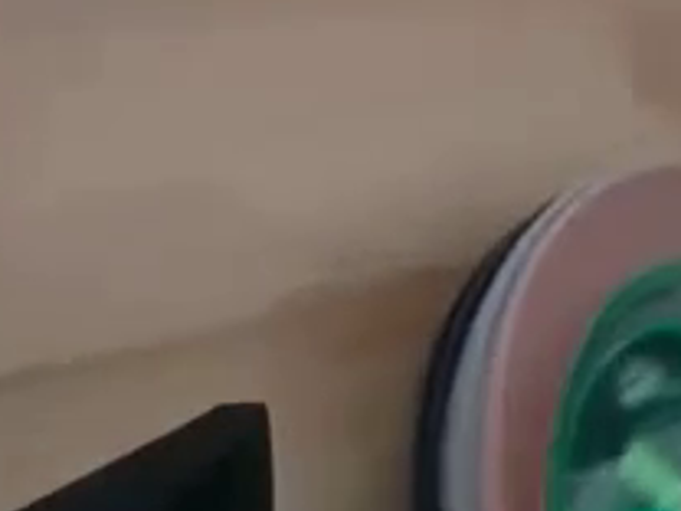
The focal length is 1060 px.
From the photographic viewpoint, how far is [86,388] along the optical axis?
299 millimetres

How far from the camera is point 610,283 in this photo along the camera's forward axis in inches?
12.07

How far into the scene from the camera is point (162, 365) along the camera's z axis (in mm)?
308

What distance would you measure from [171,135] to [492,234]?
0.371ft

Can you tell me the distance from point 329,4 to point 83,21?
0.263ft

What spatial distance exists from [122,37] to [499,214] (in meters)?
0.135

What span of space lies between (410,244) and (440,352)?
0.144 ft

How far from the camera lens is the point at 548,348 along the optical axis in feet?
0.943

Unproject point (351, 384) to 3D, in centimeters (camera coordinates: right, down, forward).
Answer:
(0.5, 4.0, 33.2)

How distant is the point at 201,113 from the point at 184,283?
0.174 ft

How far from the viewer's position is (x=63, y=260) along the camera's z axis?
30.4 centimetres

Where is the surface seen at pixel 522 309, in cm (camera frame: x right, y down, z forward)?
(4.9, 1.4, 28.2)

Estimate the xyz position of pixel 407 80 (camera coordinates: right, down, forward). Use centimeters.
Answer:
(2.4, -6.0, 36.7)

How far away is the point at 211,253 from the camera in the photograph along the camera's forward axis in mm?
323

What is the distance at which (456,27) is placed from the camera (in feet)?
1.253

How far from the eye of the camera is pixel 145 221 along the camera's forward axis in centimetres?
31.6

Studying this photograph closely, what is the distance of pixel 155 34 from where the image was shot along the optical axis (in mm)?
332

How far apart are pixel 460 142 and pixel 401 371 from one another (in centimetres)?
8.5
